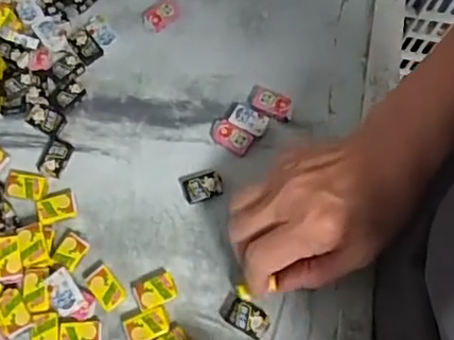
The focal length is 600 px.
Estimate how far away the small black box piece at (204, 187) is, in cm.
41.9
